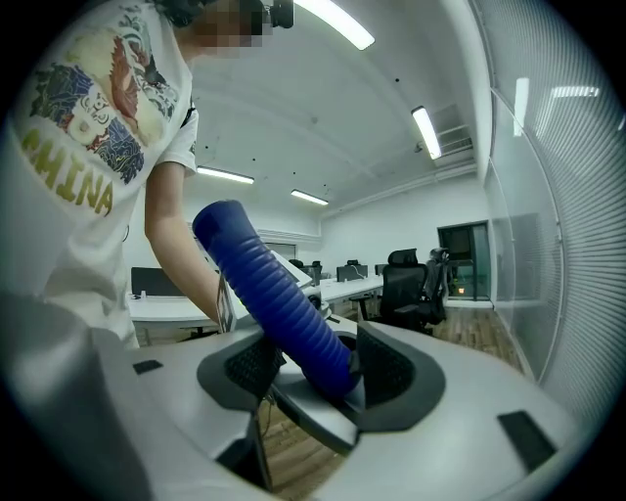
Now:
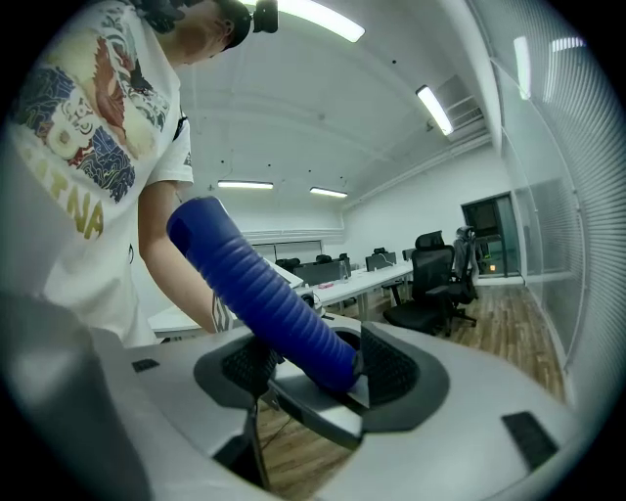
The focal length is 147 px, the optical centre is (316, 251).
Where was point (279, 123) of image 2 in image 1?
[271, 118]
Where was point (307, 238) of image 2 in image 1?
[282, 240]
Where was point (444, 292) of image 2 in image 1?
[413, 311]
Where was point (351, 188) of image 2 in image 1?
[333, 197]
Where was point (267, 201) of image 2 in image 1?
[246, 196]
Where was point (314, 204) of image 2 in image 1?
[293, 208]
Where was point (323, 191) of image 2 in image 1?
[304, 195]
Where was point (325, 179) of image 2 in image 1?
[308, 184]
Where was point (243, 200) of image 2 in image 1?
[221, 191]
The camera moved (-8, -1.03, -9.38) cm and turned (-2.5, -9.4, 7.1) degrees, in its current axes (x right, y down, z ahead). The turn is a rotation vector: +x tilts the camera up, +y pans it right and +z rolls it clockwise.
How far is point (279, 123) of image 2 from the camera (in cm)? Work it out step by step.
In image 1: (271, 118)
Lens distortion: too large to triangulate
Estimated depth ≈ 211.1 cm
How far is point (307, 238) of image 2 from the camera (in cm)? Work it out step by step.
In image 1: (282, 240)
Lens distortion: small
With the camera's turn undone = (282, 240) rotated by (2.5, 9.4, -7.1) degrees = (305, 237)
Shift in x = 305 − 307 = -2 px, too small to triangulate
Estimated depth ≈ 509.9 cm
